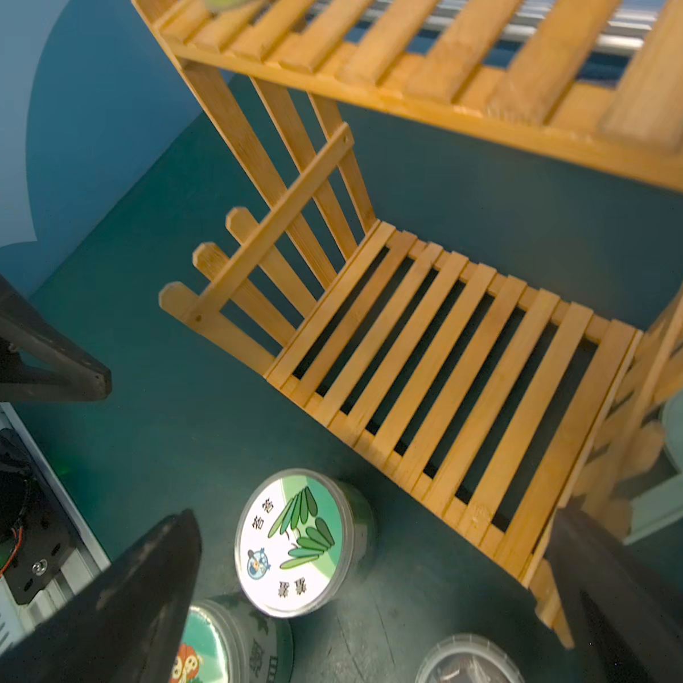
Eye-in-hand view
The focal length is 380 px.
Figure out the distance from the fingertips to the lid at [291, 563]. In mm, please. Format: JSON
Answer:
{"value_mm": 200}
